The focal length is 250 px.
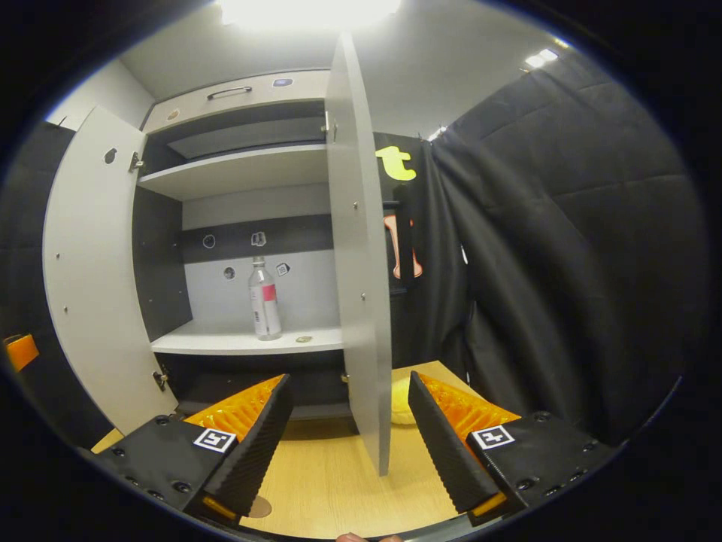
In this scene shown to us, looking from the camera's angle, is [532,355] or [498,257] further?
[498,257]

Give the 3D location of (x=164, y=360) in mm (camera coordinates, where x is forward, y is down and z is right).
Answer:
(371, 228, -445)

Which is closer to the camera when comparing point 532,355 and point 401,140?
point 532,355

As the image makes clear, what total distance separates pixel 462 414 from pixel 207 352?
0.473m

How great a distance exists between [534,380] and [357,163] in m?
1.003

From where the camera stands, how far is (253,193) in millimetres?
567

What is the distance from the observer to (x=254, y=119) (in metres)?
0.394

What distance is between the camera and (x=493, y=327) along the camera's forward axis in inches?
36.50

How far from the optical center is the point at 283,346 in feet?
1.398

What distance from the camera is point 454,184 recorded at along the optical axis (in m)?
1.059

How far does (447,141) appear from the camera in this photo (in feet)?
3.343

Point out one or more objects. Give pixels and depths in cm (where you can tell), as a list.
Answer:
- small flat disc (301, 339): 46.2 cm
- bottle (263, 299): 43.2 cm
- table (332, 482)

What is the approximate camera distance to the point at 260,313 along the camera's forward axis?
1.419 ft

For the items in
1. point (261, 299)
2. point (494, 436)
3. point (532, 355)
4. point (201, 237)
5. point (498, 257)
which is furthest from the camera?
point (498, 257)

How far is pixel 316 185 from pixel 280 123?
21.8 cm

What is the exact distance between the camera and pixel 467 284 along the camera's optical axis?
3.489 ft

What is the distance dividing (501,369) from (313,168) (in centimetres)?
110.8

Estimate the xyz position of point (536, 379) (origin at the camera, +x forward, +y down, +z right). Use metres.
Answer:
(0.642, 0.459, 0.678)
